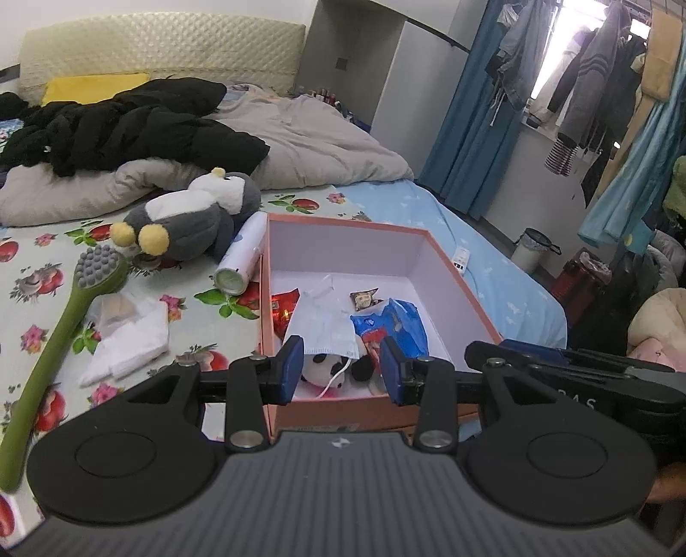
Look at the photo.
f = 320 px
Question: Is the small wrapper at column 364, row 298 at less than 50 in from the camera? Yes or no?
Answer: yes

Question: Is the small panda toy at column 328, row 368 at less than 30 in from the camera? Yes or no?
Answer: yes

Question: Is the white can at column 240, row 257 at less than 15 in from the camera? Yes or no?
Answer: no

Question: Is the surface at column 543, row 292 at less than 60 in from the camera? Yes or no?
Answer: yes

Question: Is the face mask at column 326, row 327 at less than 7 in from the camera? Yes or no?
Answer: no

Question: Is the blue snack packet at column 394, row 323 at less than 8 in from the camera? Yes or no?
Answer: no

